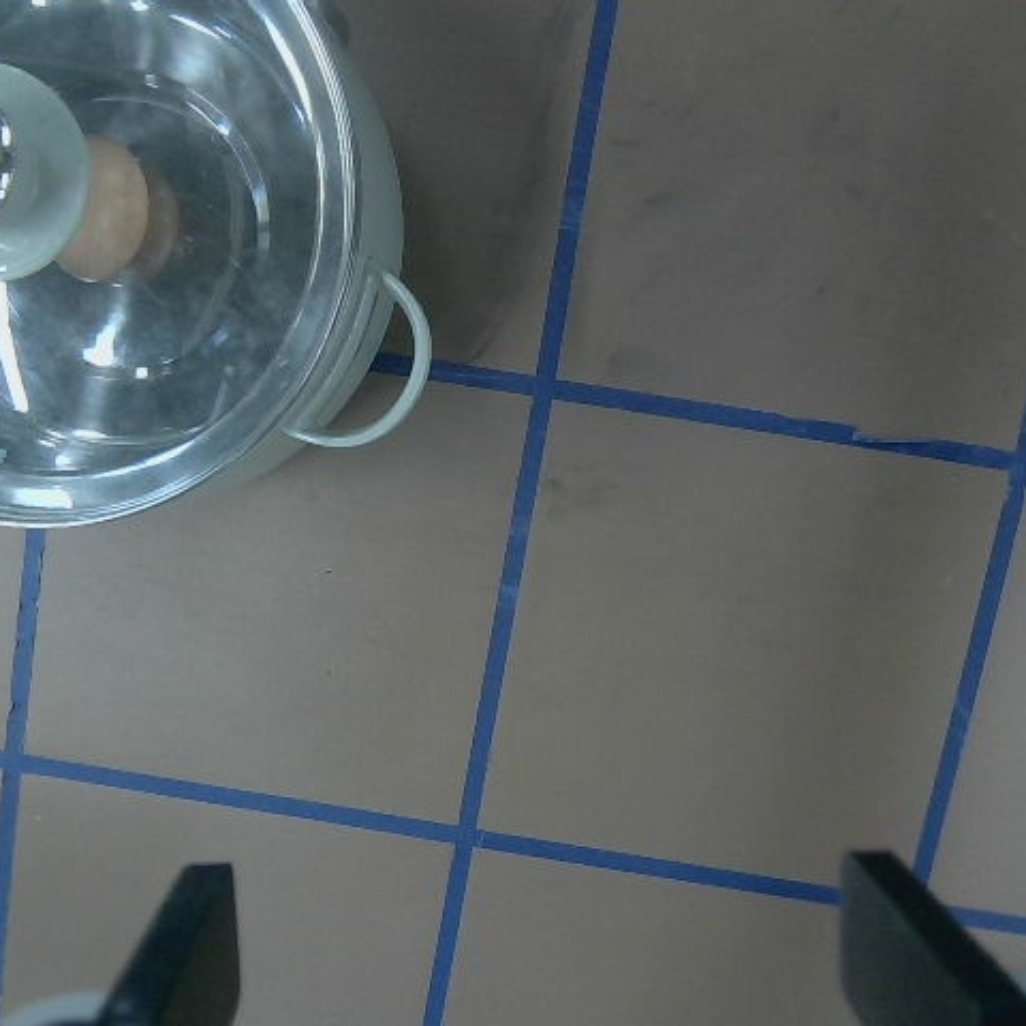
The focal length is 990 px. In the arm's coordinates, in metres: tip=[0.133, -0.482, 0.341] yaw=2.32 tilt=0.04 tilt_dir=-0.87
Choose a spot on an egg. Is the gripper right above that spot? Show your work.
Egg: pixel (110, 212)
Where the gripper would land: (511, 566)
Offset right in the image ~ -0.158 m
Offset up in the image ~ 0.159 m
Image right, in the arm's axes = (cos(yaw), sin(yaw)) = (cos(2.32), sin(2.32)) = (-0.681, 0.732)
Image up, in the arm's axes = (-sin(yaw), cos(yaw)) = (-0.732, -0.681)
Move = offset right * image right + offset up * image up = -0.158 * (-0.681, 0.732) + 0.159 * (-0.732, -0.681) = (-0.009, -0.224) m
New position = tip + move = (0.133, -0.482) + (-0.009, -0.224) = (0.124, -0.706) m
Length of the move = sqrt((-0.009)**2 + (-0.224)**2) = 0.224 m
Lined up (within 0.02 m)? 0.224 >= 0.02, so no
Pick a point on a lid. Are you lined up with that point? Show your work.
Lid: pixel (195, 323)
Where the gripper would land: (511, 566)
Offset right in the image ~ -0.132 m
Offset up in the image ~ 0.118 m
Image right, in the arm's axes = (cos(yaw), sin(yaw)) = (cos(2.32), sin(2.32)) = (-0.681, 0.732)
Image up, in the arm's axes = (-sin(yaw), cos(yaw)) = (-0.732, -0.681)
Move = offset right * image right + offset up * image up = -0.132 * (-0.681, 0.732) + 0.118 * (-0.732, -0.681) = (0.004, -0.177) m
New position = tip + move = (0.133, -0.482) + (0.004, -0.177) = (0.137, -0.659) m
Length of the move = sqrt(0.004**2 + (-0.177)**2) = 0.177 m
Lined up (within 0.02 m)? 0.177 >= 0.02, so no
